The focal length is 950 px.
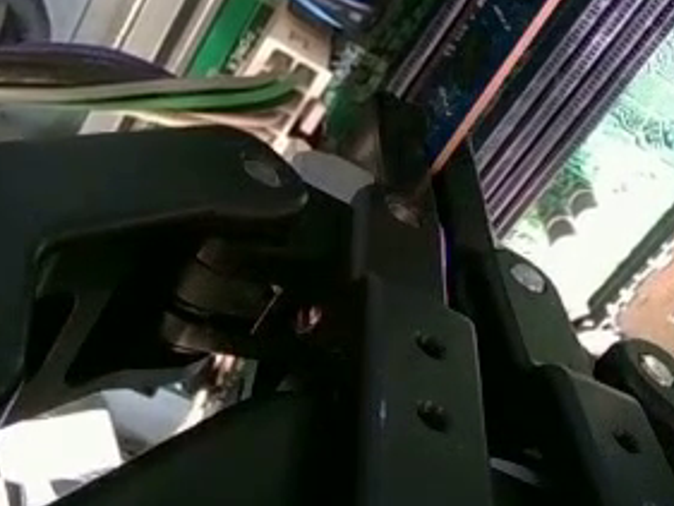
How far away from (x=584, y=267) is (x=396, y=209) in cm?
8.1

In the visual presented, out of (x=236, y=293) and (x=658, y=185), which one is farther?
(x=658, y=185)

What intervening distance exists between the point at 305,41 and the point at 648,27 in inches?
2.32

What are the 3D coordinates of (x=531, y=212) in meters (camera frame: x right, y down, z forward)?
(0.038, -0.008, 0.186)

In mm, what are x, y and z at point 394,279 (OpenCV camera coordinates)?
(7, 3, 109)

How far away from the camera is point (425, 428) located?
81 millimetres

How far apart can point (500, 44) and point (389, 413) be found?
79 mm

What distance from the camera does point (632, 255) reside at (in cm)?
19.1

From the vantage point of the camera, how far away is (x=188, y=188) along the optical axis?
0.329 feet

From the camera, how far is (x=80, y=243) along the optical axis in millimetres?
87

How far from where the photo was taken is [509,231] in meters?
0.189

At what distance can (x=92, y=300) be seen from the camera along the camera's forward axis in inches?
3.80

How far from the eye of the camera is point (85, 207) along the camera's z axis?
0.291 ft

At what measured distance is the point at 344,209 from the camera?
4.76 inches

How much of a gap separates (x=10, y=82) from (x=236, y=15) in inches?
2.36

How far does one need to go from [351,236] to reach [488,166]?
2.58 inches

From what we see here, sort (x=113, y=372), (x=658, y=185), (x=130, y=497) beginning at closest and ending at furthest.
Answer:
(x=130, y=497), (x=113, y=372), (x=658, y=185)

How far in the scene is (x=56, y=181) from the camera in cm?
9.0

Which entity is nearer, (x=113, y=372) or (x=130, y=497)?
(x=130, y=497)

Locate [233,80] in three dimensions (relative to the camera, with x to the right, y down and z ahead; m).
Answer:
(-0.014, -0.024, 0.132)

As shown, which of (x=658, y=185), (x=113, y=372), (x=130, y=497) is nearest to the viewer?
(x=130, y=497)

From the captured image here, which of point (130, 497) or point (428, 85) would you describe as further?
point (428, 85)
